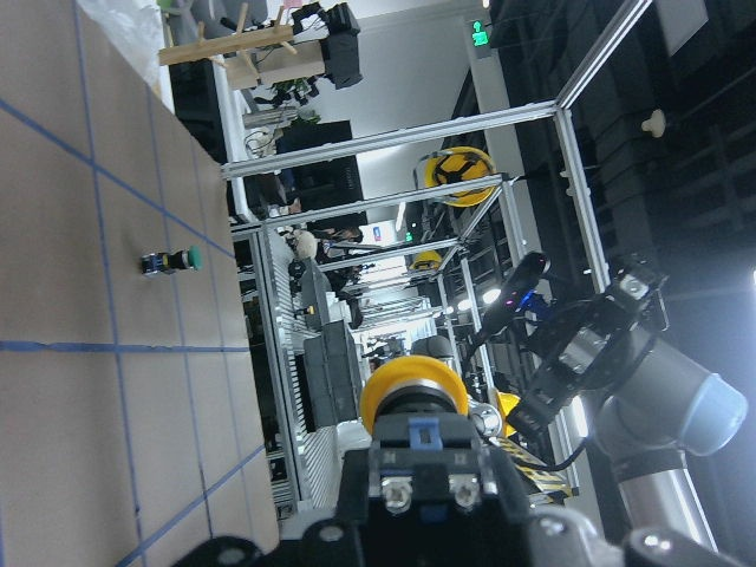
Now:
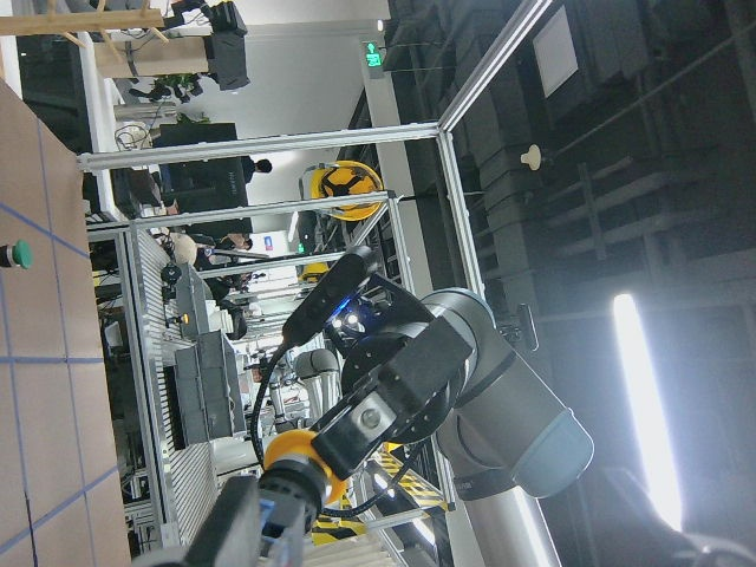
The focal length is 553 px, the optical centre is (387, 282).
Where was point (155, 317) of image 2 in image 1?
[285, 309]
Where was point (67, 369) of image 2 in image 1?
[224, 357]
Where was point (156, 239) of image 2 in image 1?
[282, 236]
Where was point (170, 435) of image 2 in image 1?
[303, 418]
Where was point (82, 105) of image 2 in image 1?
[216, 118]
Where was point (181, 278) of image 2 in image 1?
[305, 272]
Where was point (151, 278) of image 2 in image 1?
[280, 273]
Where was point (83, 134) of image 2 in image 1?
[218, 144]
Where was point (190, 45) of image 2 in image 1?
[308, 49]
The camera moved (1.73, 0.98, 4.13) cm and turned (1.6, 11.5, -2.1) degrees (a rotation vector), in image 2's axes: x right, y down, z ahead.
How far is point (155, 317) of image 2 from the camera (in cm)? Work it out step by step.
Same point in image 1: (285, 309)
Lens distortion: small
Corrected for the turn = (285, 309) rotated by (-1.6, -11.5, 2.1) degrees = (163, 321)
Parallax in x = 163 - 155 = 8 px, too small to triangulate
Depth ~ 184.8 cm
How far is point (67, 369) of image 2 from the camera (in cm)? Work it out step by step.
Same point in image 1: (224, 357)
Lens distortion: small
Corrected for the turn = (224, 357) rotated by (-1.6, -11.5, 2.1) degrees = (90, 371)
Parallax in x = 90 - 67 = 23 px
Pixels from centre = 90 - 387 = -297 px
Depth = (focal length * move right - pixels from centre * move ahead) / parallax = (553 * 1.73 - (-297) * 4.13) / 23 = (956.69 - (-1226.61)) / 23 = 2183.3 / 23 = 94.9 cm
